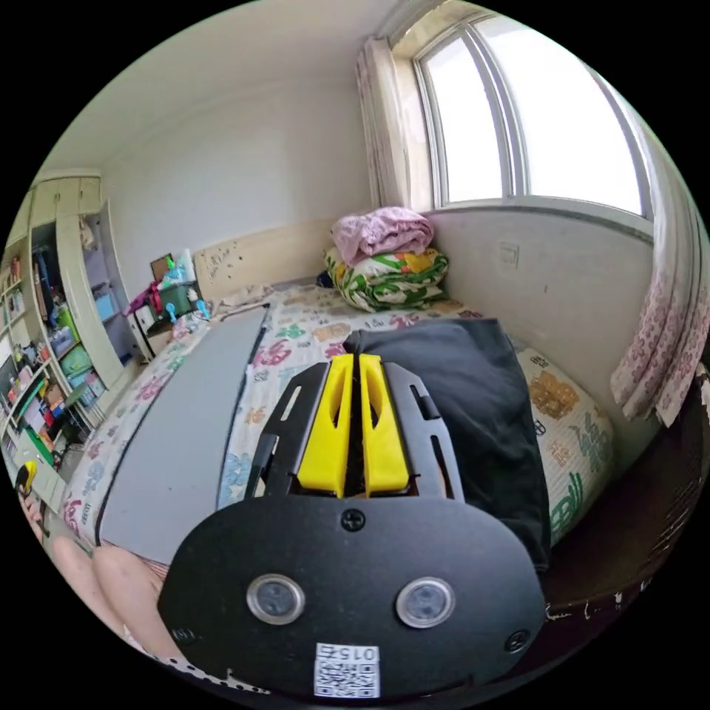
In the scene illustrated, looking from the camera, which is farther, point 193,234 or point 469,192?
point 193,234

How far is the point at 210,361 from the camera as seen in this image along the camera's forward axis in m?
1.027

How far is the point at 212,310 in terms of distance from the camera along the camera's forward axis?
194.0 cm

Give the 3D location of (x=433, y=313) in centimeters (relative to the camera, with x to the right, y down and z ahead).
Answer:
(49.6, -30.6, 126.0)

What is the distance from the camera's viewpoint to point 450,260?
1.255 meters

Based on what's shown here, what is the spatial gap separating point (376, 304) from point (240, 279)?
1.931 m

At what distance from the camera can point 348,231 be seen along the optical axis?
50.85 inches

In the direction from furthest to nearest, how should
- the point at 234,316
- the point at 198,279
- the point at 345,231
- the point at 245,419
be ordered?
the point at 198,279, the point at 234,316, the point at 345,231, the point at 245,419

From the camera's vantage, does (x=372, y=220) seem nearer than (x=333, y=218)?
Yes

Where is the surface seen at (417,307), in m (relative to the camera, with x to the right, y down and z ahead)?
(0.427, -0.375, 1.370)

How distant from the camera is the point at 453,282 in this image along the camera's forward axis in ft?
4.291

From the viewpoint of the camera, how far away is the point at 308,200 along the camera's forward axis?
2045mm

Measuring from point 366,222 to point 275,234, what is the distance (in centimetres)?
155.9

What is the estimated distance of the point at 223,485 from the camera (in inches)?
17.34

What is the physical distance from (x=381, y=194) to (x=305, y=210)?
3.123 ft

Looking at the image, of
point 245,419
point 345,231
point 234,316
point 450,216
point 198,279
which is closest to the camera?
point 245,419

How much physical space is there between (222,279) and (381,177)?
85.24 inches

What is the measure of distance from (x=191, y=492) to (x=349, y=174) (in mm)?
3065

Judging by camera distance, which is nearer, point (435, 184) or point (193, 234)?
point (435, 184)

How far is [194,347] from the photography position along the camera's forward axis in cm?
126.3

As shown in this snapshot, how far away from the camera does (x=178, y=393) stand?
0.795m

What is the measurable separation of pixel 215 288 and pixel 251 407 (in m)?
2.330

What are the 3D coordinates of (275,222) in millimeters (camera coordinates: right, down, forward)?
(-973, -1687, 2112)
